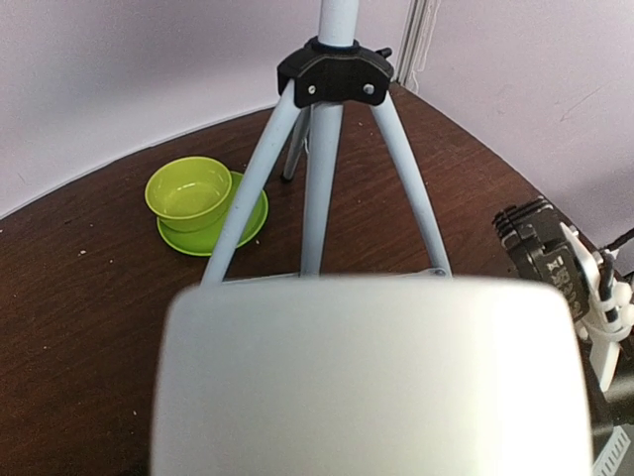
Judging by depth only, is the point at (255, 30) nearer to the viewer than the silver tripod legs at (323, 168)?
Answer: No.
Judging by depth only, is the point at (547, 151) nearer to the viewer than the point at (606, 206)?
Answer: No.
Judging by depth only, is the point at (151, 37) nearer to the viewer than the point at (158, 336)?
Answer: No.
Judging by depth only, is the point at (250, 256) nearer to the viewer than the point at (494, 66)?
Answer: Yes.
